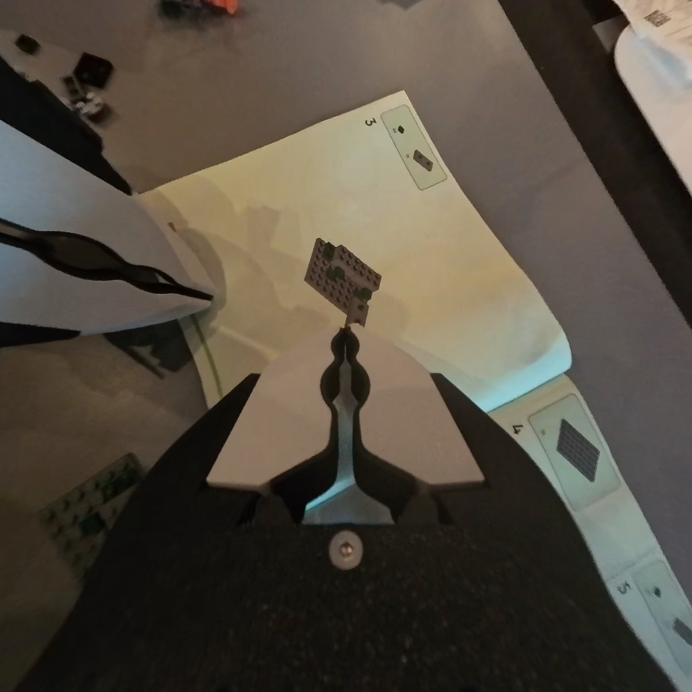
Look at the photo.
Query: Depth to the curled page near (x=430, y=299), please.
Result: 16.4 cm
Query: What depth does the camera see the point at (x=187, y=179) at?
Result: 16.7 cm
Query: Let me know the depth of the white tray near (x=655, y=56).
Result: 18.1 cm
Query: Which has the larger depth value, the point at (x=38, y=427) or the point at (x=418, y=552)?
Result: The point at (x=38, y=427)
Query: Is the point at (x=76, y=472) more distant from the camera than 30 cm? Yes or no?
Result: No
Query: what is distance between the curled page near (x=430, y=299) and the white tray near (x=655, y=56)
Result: 21.3 cm
